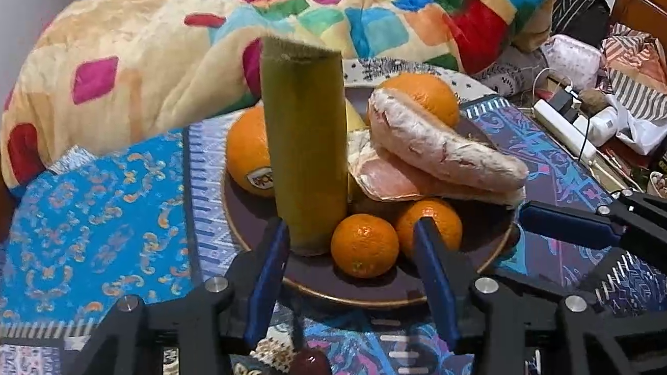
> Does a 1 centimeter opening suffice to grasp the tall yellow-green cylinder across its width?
no
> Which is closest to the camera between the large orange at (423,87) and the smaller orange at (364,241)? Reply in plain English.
The smaller orange is the nearer one.
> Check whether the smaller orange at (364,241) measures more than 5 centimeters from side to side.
no
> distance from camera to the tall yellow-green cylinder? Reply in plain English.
It's roughly 11.8 centimeters from the lens.
